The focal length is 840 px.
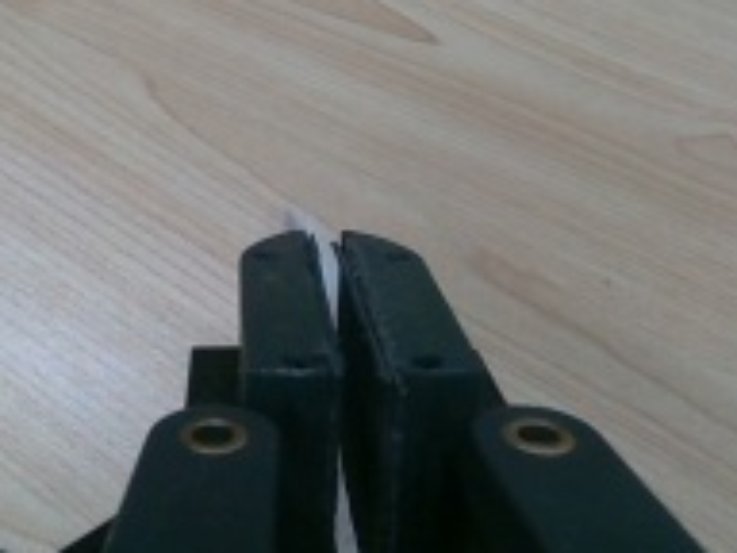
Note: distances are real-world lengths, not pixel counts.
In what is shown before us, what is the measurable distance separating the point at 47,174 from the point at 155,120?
0.029 metres

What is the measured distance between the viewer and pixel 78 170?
0.190 metres

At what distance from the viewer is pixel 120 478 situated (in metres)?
0.160

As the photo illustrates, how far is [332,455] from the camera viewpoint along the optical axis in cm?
8.1

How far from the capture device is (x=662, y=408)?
0.180 m

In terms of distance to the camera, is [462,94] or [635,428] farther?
[462,94]

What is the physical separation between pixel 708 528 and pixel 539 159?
3.42 inches

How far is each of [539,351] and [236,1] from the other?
0.391 ft

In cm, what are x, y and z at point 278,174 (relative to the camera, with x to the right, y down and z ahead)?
(-2.2, -2.4, 19.6)

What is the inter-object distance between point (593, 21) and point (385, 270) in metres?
0.153

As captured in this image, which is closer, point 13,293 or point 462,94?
point 13,293

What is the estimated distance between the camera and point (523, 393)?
0.178 m

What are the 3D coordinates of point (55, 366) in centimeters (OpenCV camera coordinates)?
(-6.5, 1.9, 16.8)

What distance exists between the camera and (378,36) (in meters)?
0.218

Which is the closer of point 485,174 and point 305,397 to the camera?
point 305,397

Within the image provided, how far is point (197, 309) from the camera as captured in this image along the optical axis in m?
0.178

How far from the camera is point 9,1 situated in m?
0.211
